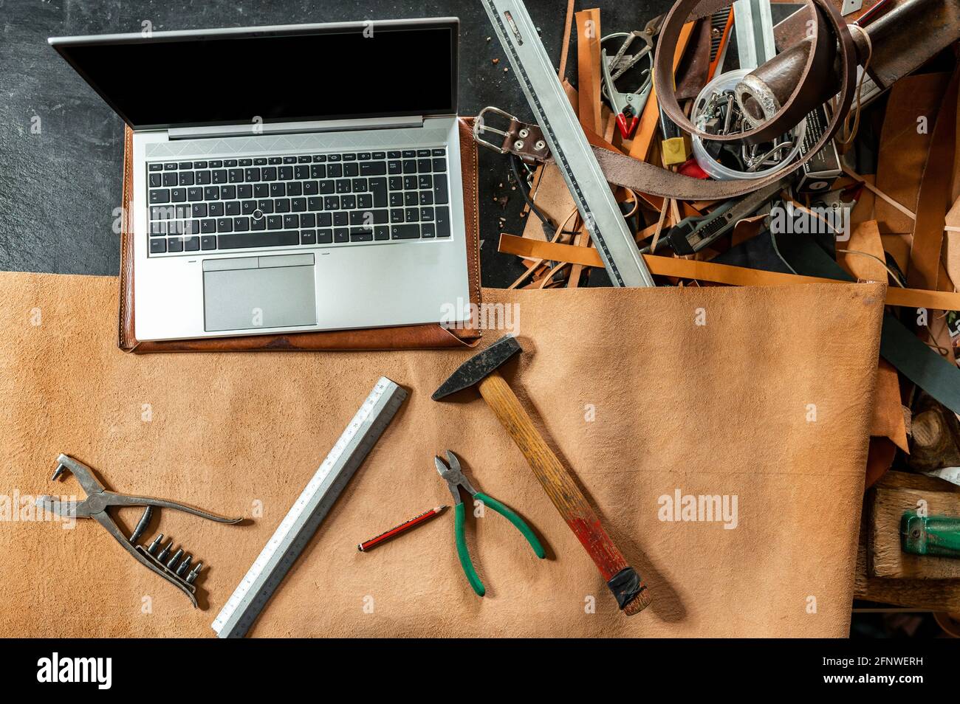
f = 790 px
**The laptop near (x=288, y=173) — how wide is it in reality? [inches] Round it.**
Something like 13 in.

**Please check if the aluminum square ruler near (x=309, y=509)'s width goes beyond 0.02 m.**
Yes

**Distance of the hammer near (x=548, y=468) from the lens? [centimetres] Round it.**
Around 81 cm.

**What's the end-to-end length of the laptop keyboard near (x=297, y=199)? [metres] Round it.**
Best guess, 0.31 m.

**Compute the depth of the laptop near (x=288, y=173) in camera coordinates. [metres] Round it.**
The laptop near (x=288, y=173) sits about 0.83 m away.

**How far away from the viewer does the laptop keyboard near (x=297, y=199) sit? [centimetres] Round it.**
Approximately 83 cm.

